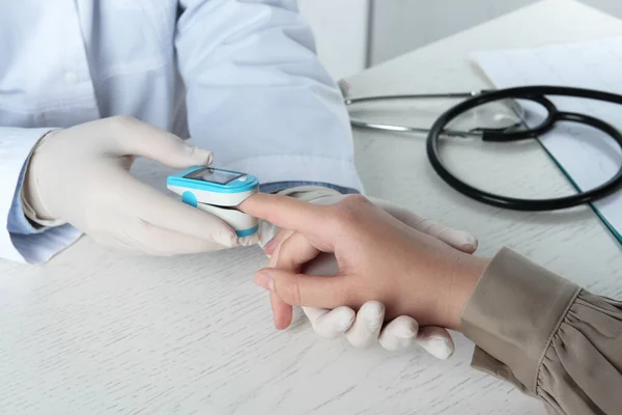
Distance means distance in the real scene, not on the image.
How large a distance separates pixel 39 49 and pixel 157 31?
14 centimetres

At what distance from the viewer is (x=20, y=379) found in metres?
0.45

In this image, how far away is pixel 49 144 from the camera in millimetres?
568

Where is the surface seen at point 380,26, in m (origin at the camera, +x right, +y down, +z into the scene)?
(0.23, -0.59, 2.01)

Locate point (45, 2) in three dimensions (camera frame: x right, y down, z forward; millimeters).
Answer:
(-286, -220, 663)

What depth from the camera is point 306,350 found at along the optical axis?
466 millimetres

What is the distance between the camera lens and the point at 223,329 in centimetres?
48

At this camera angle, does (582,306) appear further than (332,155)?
No

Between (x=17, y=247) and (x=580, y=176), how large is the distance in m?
0.56

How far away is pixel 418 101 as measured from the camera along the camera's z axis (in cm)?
82

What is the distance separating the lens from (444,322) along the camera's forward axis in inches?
18.0

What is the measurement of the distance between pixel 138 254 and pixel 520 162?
1.38 ft

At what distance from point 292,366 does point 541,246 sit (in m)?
0.26

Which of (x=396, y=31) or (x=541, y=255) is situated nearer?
(x=541, y=255)

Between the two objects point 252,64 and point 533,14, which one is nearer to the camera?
point 252,64

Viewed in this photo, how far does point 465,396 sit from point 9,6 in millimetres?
594

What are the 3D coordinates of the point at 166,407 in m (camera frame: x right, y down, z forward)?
(-0.10, 0.14, 0.42)

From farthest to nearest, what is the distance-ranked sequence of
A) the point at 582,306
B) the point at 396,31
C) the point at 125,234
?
the point at 396,31, the point at 125,234, the point at 582,306

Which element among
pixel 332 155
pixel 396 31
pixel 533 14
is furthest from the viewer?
pixel 396 31

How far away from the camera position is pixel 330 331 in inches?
17.9

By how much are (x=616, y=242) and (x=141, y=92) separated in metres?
0.58

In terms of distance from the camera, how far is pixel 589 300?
1.35 ft

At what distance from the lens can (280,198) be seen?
1.61 feet
